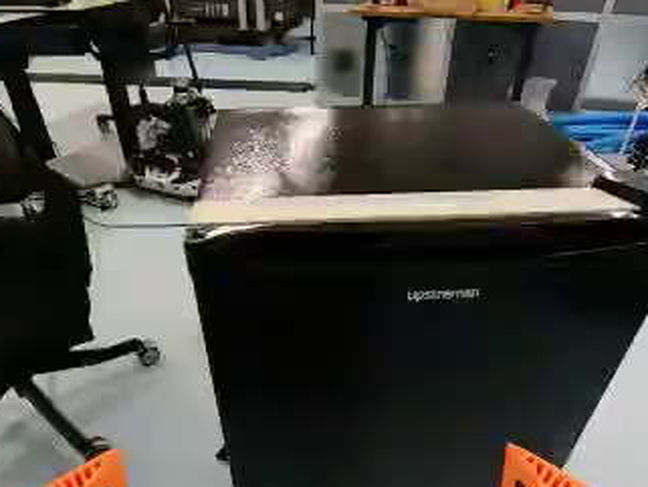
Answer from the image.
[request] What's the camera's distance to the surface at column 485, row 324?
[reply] ~18.8 inches
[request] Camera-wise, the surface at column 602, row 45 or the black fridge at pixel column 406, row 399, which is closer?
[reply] the black fridge at pixel column 406, row 399
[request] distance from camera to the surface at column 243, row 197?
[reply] ~19.1 inches
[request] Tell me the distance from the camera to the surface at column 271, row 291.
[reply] ~17.3 inches
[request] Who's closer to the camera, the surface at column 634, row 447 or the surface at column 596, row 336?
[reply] the surface at column 596, row 336
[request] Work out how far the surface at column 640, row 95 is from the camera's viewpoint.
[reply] ~100.7 inches
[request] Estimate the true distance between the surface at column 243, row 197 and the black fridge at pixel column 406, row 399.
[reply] ~10.9 inches
